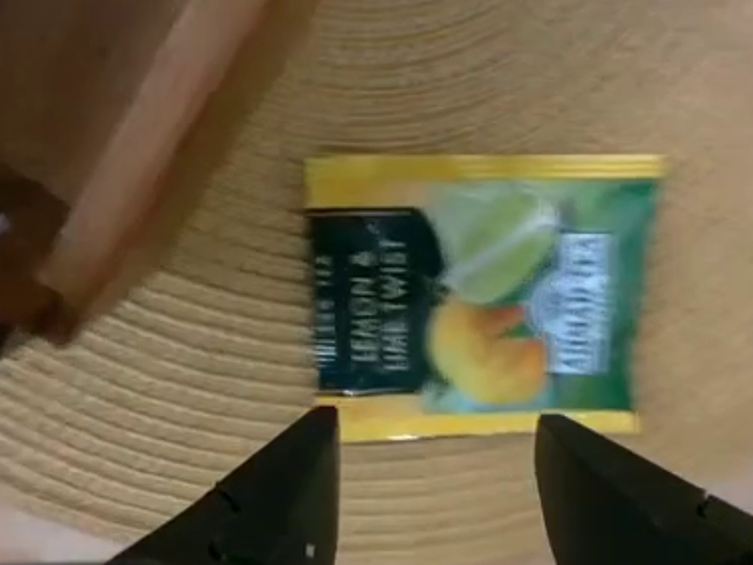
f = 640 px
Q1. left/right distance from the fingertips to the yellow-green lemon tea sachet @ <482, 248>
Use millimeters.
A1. 10 millimeters to the right

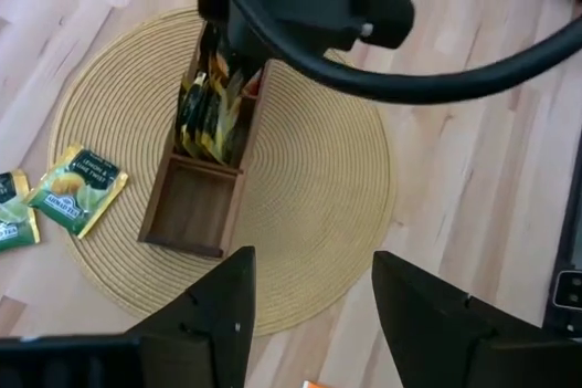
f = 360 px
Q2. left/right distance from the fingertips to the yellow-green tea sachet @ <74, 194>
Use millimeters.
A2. 218 millimeters to the left

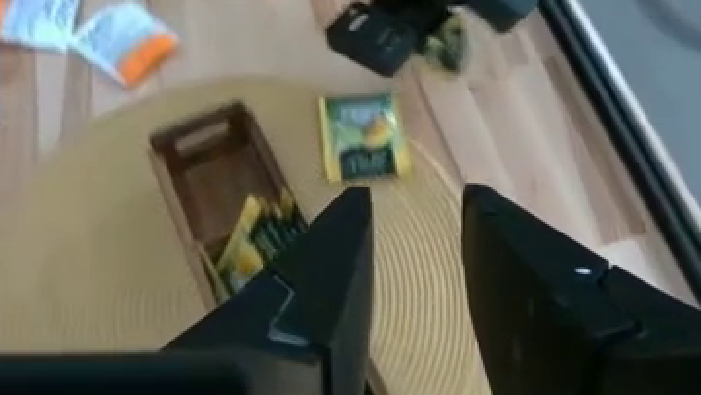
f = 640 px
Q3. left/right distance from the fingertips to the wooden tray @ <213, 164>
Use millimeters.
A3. 129 millimeters to the left

